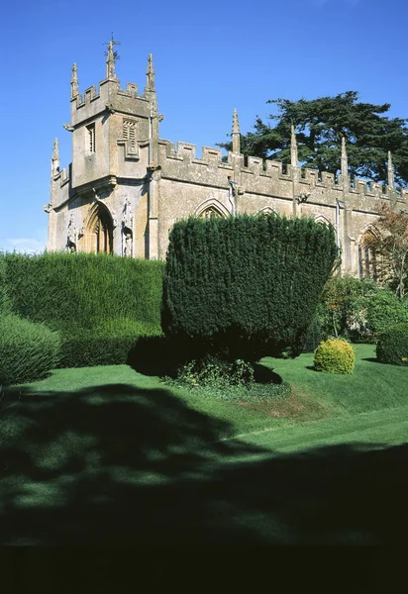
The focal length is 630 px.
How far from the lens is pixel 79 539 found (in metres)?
5.04

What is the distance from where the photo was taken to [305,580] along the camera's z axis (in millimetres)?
4129

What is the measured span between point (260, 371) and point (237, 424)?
372 cm

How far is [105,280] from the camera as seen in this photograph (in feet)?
59.4

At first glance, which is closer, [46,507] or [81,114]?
[46,507]

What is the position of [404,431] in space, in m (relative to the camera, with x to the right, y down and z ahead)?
(3.37, 2.25, 10.66)

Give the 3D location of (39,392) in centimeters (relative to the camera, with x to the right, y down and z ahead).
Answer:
(-301, 174, 1158)

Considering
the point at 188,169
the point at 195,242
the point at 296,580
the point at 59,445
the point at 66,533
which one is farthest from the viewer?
the point at 188,169

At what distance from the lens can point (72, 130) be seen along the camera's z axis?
29016mm

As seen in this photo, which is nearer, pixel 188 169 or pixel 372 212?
pixel 188 169

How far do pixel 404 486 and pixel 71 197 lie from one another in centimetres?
2566

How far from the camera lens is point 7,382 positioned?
13125 millimetres

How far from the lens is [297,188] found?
30.4m

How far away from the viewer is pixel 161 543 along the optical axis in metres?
4.65

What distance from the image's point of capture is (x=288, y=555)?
4301mm

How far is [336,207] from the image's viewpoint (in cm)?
3256

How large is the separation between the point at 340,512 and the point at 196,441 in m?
5.14

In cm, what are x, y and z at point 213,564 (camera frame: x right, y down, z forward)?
(6, 182, 432)

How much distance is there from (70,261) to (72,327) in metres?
1.90

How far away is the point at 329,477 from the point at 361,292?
20568 millimetres

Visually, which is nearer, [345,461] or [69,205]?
[345,461]

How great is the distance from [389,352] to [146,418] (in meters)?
10.6

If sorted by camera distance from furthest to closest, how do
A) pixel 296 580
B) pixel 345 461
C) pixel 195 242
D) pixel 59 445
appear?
pixel 195 242 → pixel 59 445 → pixel 345 461 → pixel 296 580
